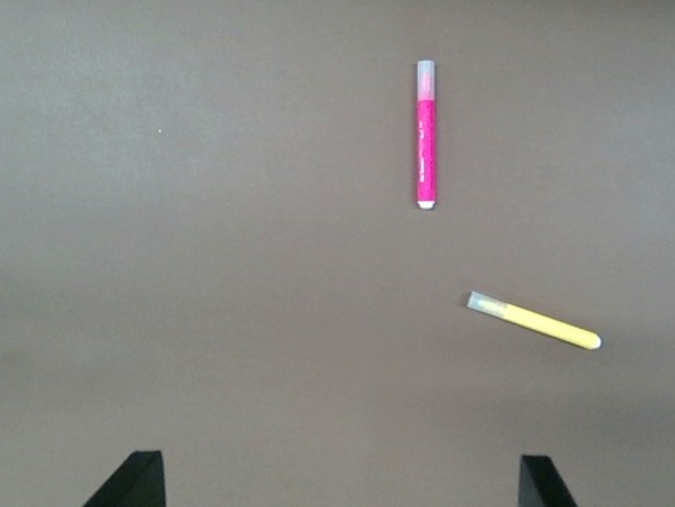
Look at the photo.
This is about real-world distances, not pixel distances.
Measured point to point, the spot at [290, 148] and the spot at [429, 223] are 15cm apart.
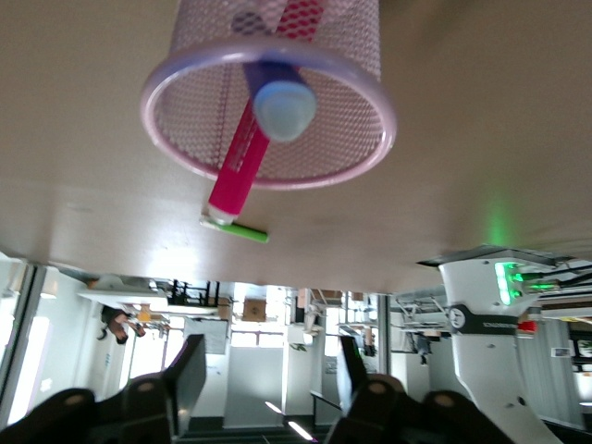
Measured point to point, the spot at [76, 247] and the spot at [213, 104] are 79cm apart.
